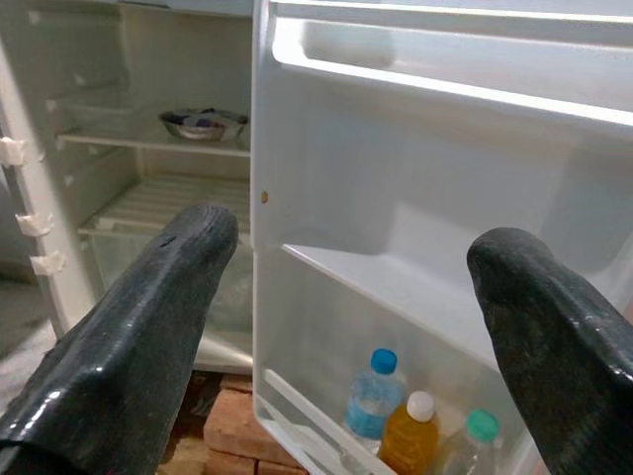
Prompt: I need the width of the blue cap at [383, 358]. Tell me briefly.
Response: In reality, the blue cap at [383, 358] is 28 mm wide.

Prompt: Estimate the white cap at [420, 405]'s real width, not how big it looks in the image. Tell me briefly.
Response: To grasp the white cap at [420, 405], the gripper must open about 29 mm.

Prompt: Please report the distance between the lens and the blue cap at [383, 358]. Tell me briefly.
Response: The blue cap at [383, 358] appears at a camera distance of 461 mm.

